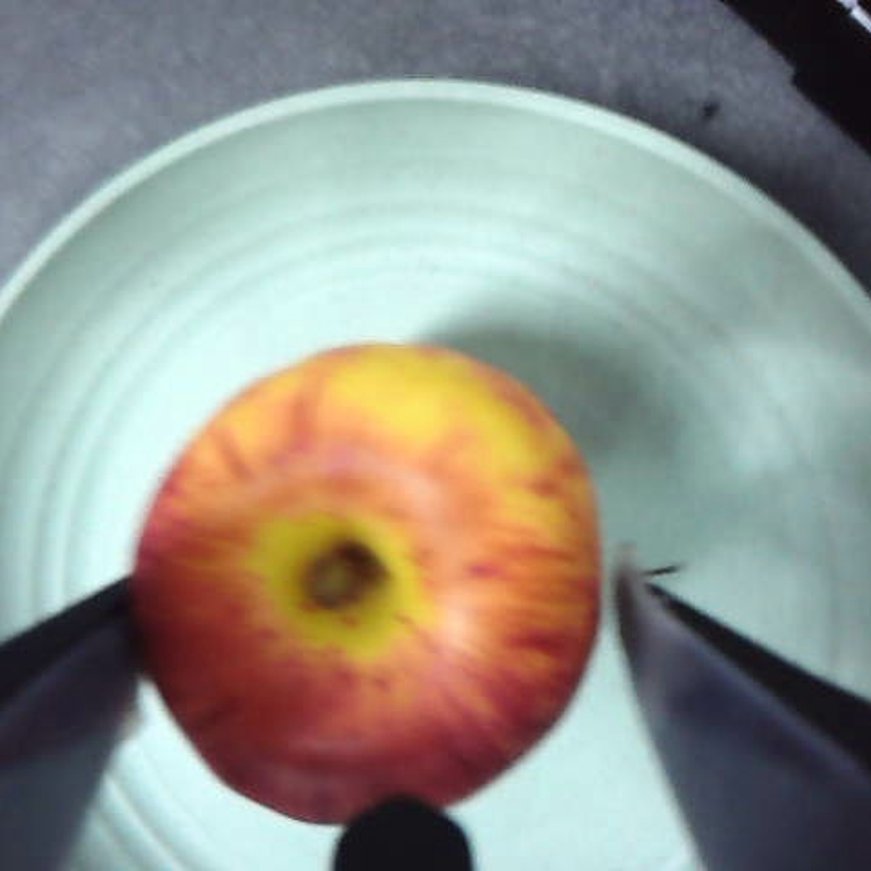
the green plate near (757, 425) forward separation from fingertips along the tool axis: 0.029 m
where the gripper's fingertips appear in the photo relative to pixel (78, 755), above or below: Above
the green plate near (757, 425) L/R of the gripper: Right
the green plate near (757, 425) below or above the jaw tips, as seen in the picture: Above
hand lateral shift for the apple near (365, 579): 0.003 m to the left
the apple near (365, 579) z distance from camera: 0.111 m
